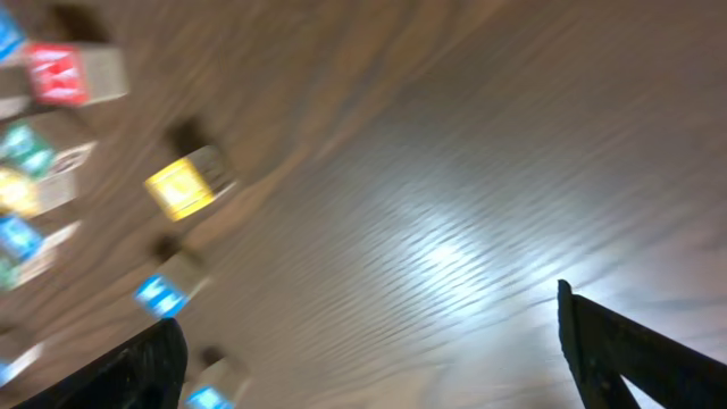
[INFO] L/R of the blue block seen at column 160, row 297 w.r.t. gripper: Left.
[INFO] L/R of the yellow cube seen at column 177, row 188 w.r.t. gripper: Left.
[INFO] L/R of the wooden cube seen at column 76, row 68 w.r.t. gripper: Left.
